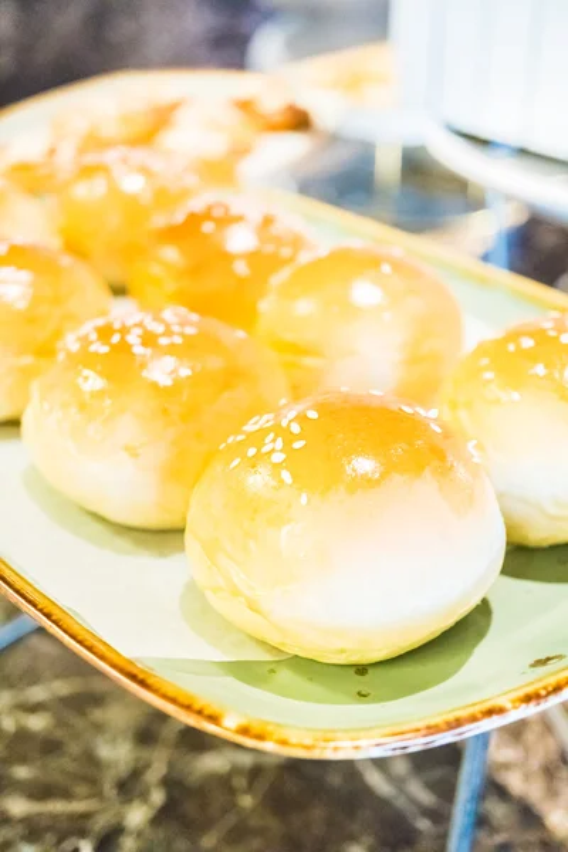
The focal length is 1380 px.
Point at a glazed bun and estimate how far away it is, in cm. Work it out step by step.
Position in the image: (345, 530)
Edges: (186, 527), (501, 530)
Span in pixels = sqrt((501 - 186)^2 + (530 - 527)^2) = 315 px
True span ≈ 7.3 cm
Depth = focal length * true span / span in pixels = 1380 * 7.3 / 315 = 32.0 cm
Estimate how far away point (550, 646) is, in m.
0.318
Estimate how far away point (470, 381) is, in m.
0.371
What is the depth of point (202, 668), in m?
0.316
